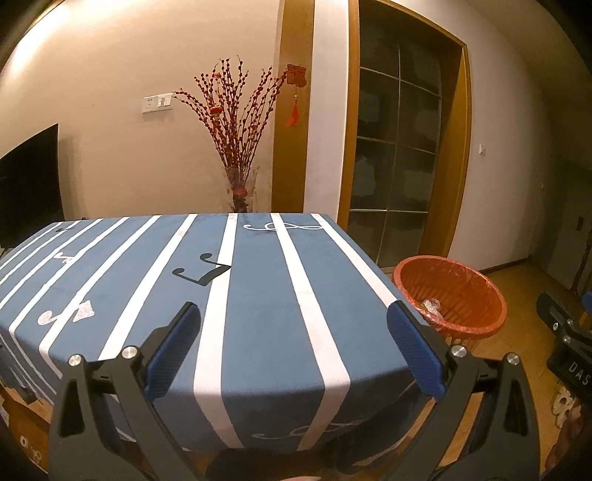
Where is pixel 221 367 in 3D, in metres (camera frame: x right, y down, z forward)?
(-0.077, 0.133, 0.206)

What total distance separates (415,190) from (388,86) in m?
0.836

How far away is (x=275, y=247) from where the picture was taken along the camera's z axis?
1.617 ft

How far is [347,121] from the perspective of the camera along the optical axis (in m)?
1.015

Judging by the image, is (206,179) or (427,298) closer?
(427,298)

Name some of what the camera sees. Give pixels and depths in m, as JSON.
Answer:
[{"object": "blue striped tablecloth", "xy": [258, 296], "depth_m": 0.330}]

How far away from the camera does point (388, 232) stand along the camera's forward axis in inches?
66.87

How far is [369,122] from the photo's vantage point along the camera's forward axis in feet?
4.326

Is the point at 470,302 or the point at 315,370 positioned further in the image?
the point at 470,302

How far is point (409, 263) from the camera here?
0.479 metres

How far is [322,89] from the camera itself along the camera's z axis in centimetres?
93.7

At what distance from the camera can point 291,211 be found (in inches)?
45.51

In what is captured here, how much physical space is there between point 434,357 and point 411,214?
1.858 metres

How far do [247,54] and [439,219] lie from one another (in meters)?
1.736

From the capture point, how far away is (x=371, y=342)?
252 millimetres

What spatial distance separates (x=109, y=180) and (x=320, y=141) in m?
1.149

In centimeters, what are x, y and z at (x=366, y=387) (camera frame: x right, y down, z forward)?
(8.0, 16.3, 20.6)
